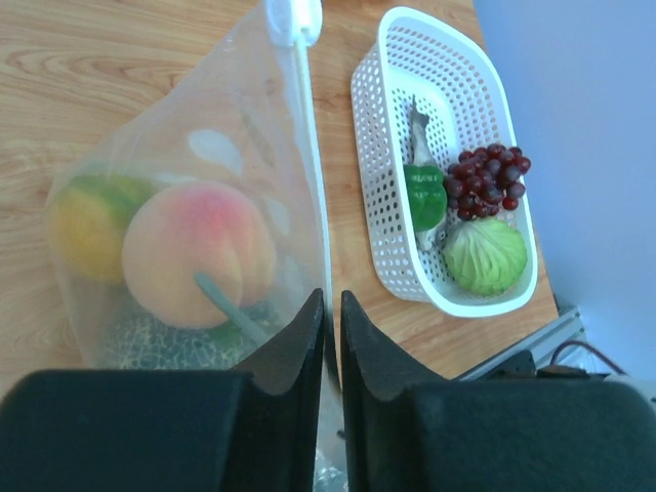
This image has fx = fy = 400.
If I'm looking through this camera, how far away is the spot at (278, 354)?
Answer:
Roughly 90 mm
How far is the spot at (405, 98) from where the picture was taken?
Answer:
Roughly 550 mm
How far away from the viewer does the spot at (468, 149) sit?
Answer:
Roughly 579 mm
